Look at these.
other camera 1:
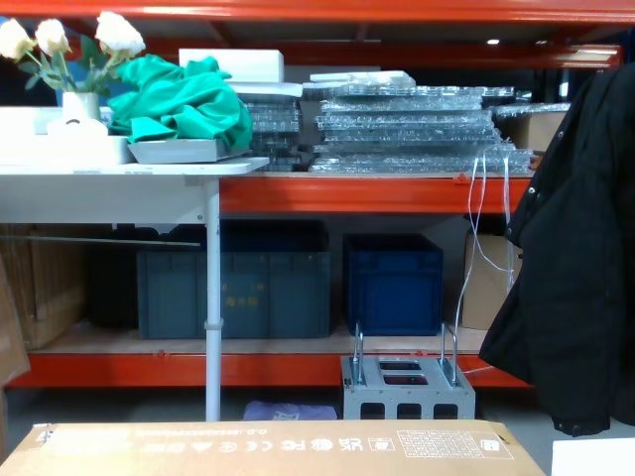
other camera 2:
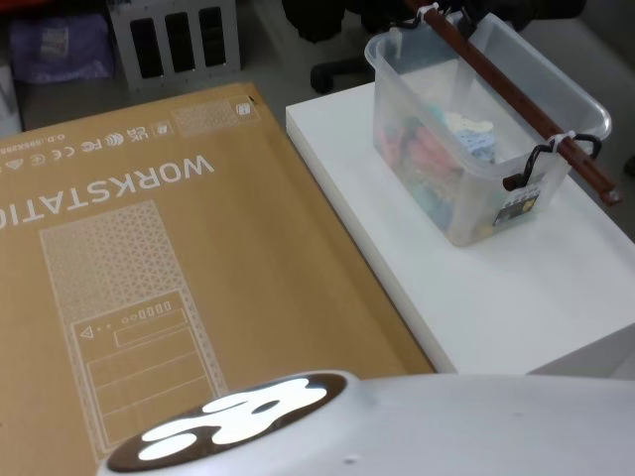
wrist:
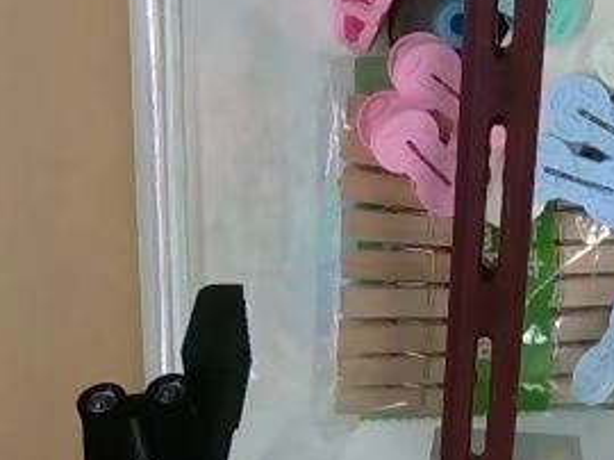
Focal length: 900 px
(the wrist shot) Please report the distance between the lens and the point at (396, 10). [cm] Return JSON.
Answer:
{"answer_cm": 34.6}
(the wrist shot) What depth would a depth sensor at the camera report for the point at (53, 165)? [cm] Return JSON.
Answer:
{"answer_cm": 46.2}
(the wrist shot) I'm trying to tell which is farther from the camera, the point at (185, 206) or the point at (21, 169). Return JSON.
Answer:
{"answer": "point at (21, 169)"}
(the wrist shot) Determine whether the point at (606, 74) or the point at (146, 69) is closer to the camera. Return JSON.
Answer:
{"answer": "point at (146, 69)"}
